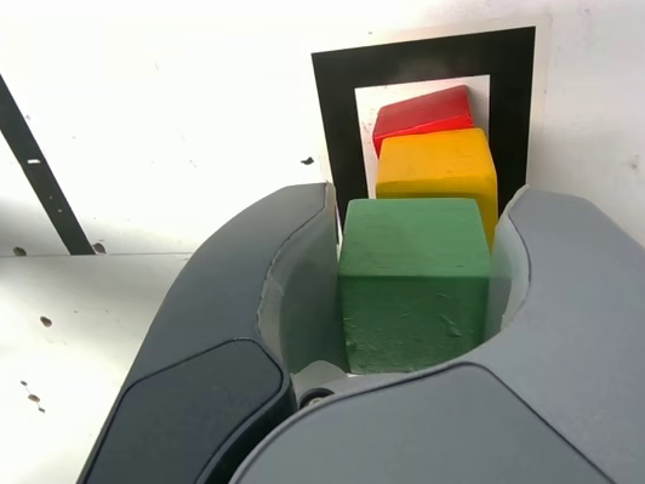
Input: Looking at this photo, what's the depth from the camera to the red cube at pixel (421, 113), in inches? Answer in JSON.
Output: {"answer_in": 7.8}
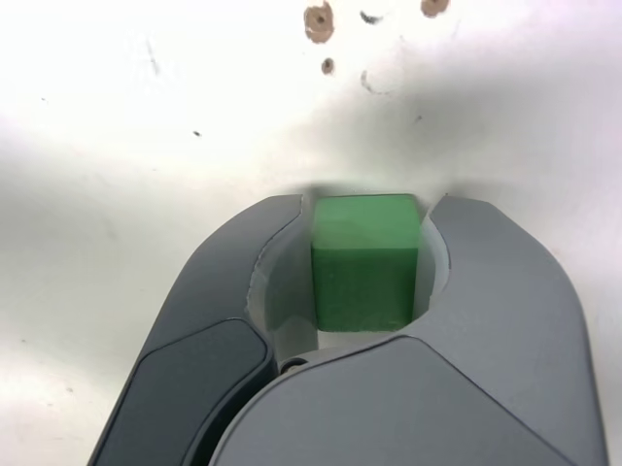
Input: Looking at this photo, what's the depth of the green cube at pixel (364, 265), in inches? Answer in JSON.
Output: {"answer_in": 4.7}
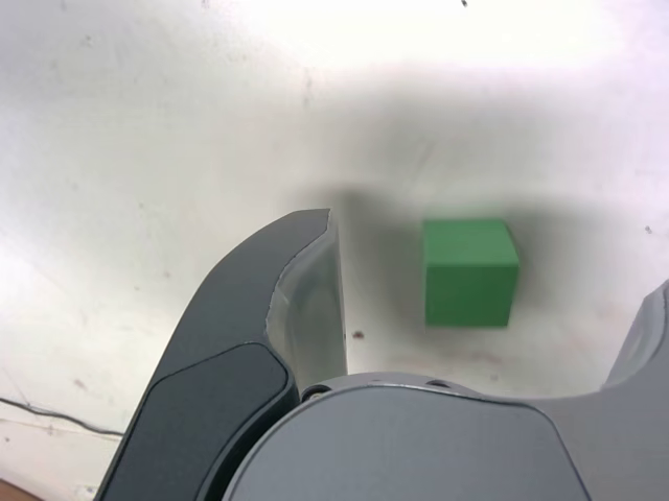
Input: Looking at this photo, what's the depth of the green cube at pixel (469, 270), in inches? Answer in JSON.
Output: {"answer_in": 7.1}
